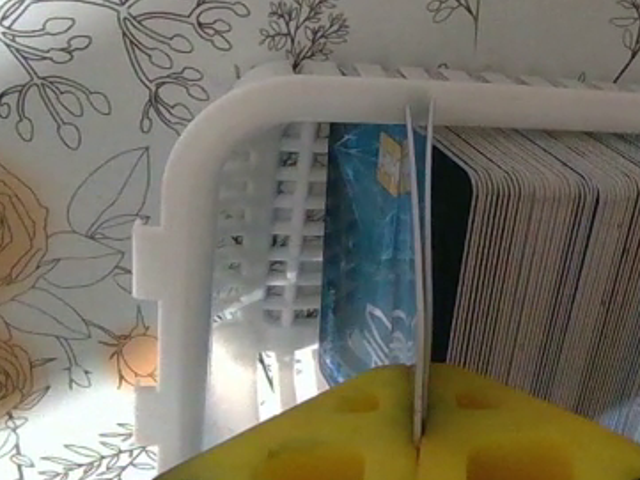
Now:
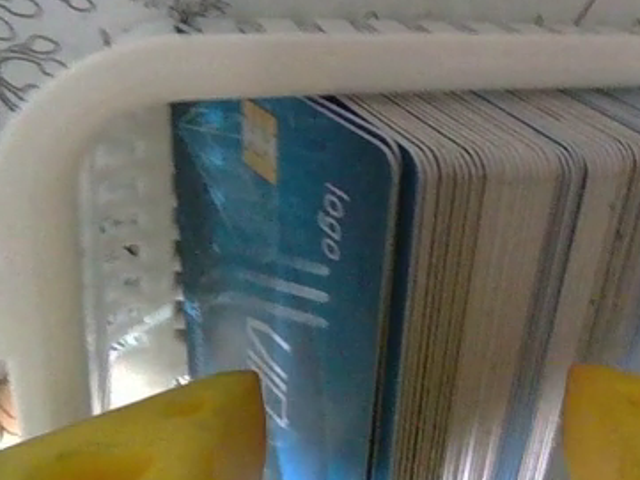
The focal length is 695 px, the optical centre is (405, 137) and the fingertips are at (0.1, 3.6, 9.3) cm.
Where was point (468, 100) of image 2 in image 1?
[513, 136]
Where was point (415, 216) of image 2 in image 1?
[469, 223]
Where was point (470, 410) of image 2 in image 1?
[503, 377]
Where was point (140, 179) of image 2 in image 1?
[250, 183]
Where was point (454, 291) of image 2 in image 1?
[493, 282]
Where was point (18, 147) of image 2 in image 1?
[188, 146]
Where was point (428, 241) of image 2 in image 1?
[476, 242]
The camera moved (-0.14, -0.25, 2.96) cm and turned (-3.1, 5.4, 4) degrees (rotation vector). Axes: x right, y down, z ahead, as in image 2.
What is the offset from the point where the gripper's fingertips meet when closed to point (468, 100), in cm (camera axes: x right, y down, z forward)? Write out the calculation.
Match in image 1: (513, 136)
Lens distortion: small
With the camera's turn undone = (513, 136) rotated by (3.1, -5.4, -4) degrees = (445, 93)
Disparity in x = 445 - 468 = -23 px
Pixels from centre = 445 - 405 = 40 px
Depth = (focal length * move right - pixels from centre * move ahead) / disparity = (695 * (-0.14) - 40 * 2.96) / (-23) = (-97.3 - 118.4) / (-23) = -215.7 / (-23) = 9.4 cm
Right of the camera = (x - centre x) * depth / focal length = (468 - 405) * 9.4 / 695 = 0.9 cm
Down from the camera = (y - centre y) * depth / focal length = (100 - 137) * 9.4 / 695 = -0.5 cm
Offset = (right, down, depth) - fingertips = (0.9, -0.5, 9.4) - (0.1, 3.6, 9.3) = (0.8, -4.1, 0.1) cm
If I closed now, would that point be between the fingertips? no
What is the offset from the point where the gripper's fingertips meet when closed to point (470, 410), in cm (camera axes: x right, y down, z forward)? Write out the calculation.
Match in image 1: (503, 377)
Lens distortion: small
With the camera's turn undone = (503, 377) rotated by (3.1, -5.4, -4) degrees = (451, 329)
Disparity in y = 329 - 410 = -81 px
Pixels from centre = 329 - 137 = 192 px
Depth = (focal length * move down - pixels from centre * move ahead) / disparity = (695 * (-0.25) - 192 * 2.96) / (-81) = (-173.75 - 568.32) / (-81) = -742.07 / (-81) = 9.2 cm
Right of the camera = (x - centre x) * depth / focal length = (470 - 405) * 9.2 / 695 = 0.9 cm
Down from the camera = (y - centre y) * depth / focal length = (410 - 137) * 9.2 / 695 = 3.6 cm
Offset = (right, down, depth) - fingertips = (0.9, 3.6, 9.2) - (0.1, 3.6, 9.3) = (0.8, 0.0, -0.1) cm
If I closed now, would that point be between the fingertips? yes
